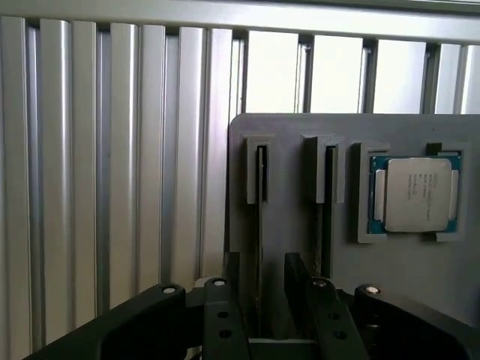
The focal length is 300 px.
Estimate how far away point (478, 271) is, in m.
0.188
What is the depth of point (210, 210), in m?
0.184
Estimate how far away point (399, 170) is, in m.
0.165
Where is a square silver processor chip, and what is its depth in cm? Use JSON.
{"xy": [418, 181], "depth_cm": 16.6}
